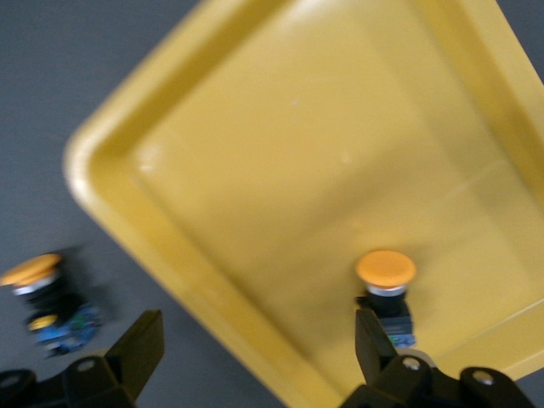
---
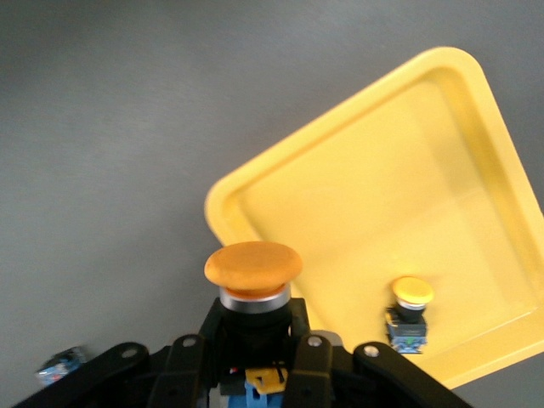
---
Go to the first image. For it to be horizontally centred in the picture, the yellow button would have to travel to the left.
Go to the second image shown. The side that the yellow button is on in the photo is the right.
